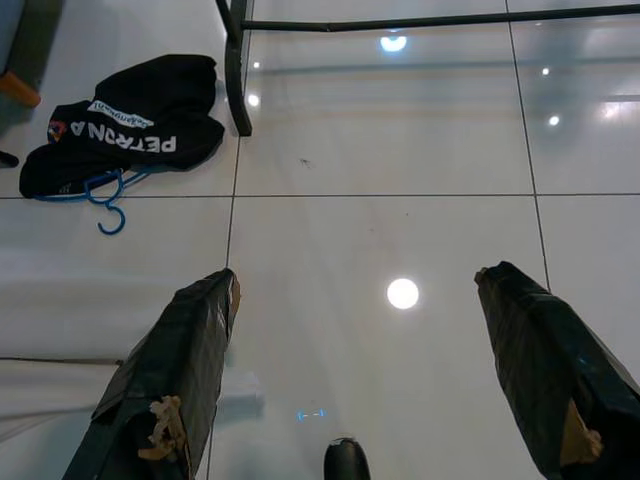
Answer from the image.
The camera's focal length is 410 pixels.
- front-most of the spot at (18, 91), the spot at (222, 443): spot at (222, 443)
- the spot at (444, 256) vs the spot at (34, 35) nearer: spot at (444, 256)
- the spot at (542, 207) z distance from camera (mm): 720
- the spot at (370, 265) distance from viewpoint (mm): 710
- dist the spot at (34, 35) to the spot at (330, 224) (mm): 797
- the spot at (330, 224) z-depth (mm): 737
